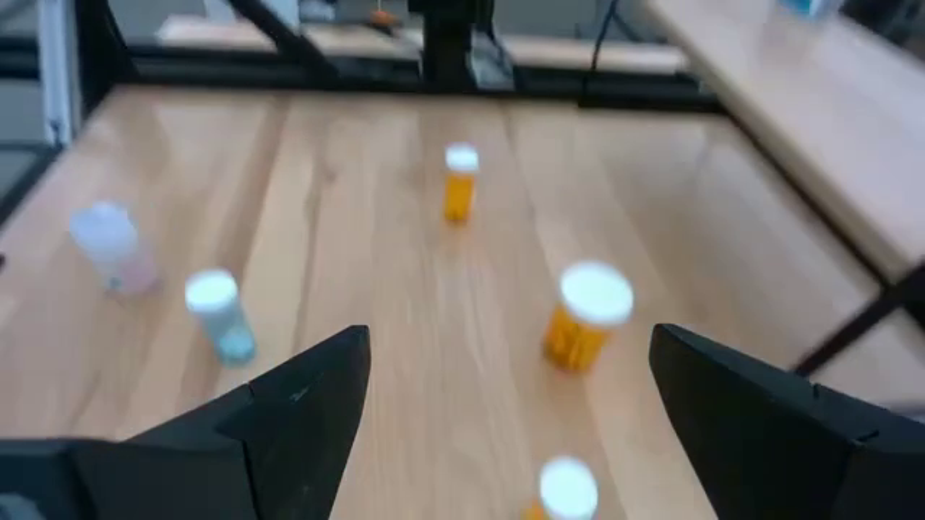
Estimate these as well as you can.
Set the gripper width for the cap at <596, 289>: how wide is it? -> approx. 4.4 centimetres
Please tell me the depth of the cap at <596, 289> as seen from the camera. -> approx. 28.3 centimetres
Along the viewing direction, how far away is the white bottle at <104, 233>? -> approx. 28.4 centimetres
